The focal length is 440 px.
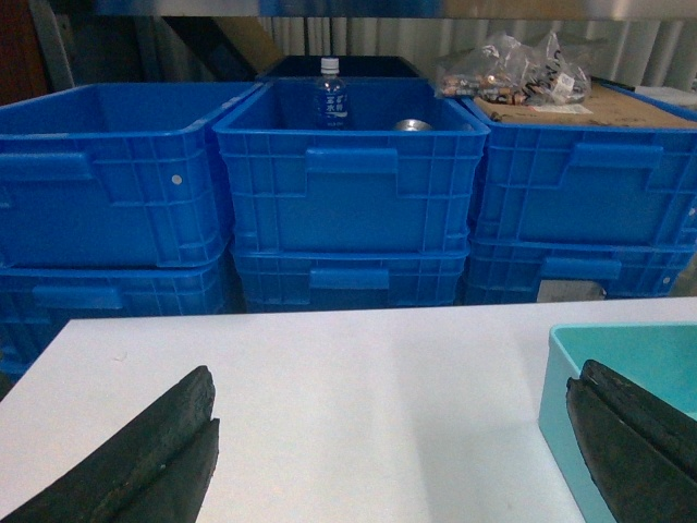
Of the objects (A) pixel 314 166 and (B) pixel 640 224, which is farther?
(B) pixel 640 224

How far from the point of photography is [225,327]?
0.523 m

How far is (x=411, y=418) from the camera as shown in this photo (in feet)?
1.341

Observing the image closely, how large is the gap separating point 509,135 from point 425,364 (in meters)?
0.296

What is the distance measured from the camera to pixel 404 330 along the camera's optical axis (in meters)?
0.519

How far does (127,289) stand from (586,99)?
0.782m

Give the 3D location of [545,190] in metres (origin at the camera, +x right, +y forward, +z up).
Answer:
(0.242, 0.573, 0.107)

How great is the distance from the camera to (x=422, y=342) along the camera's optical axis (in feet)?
1.647

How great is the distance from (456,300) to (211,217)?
0.379 meters

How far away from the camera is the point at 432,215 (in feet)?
1.801

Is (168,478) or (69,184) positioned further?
(69,184)

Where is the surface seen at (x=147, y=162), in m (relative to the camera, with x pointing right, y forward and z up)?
(-0.220, 0.460, 0.115)

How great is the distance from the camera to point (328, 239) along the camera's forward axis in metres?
0.562

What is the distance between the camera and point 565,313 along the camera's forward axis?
1.818 ft

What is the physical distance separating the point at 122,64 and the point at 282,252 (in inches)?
30.46

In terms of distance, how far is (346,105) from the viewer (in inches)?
31.76

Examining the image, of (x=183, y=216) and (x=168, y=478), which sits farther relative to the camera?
(x=183, y=216)

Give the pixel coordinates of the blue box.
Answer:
(566, 376)

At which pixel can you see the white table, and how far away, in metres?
(327, 403), 0.425 metres
